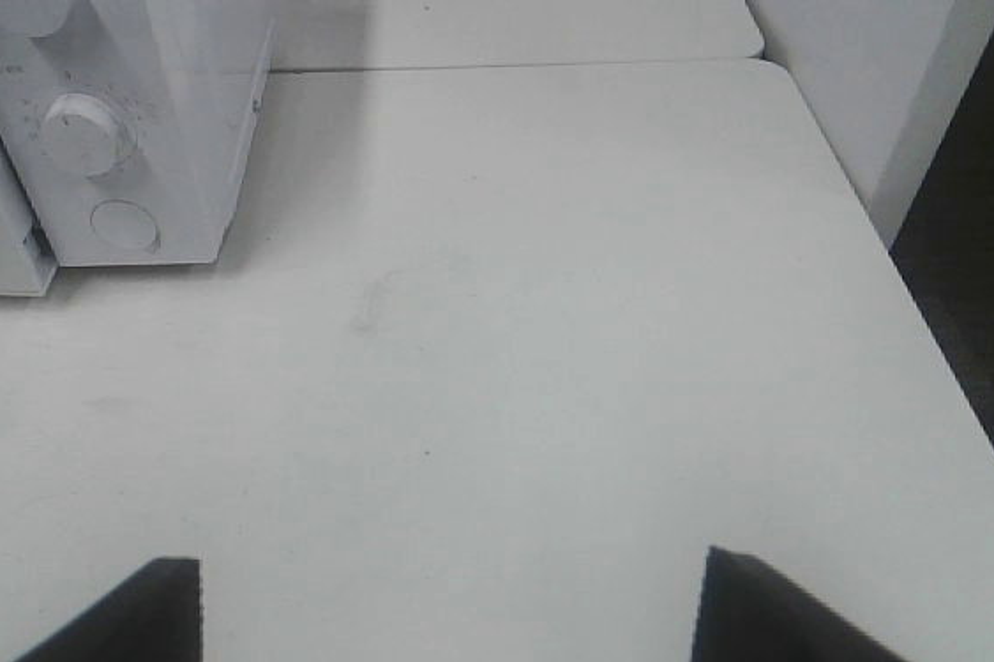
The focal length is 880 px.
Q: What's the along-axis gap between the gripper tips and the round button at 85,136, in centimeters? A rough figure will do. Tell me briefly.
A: Something like 36 centimeters.
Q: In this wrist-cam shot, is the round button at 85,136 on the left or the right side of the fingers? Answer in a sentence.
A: That's left.
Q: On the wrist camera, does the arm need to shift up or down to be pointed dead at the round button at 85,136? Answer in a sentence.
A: Go up.
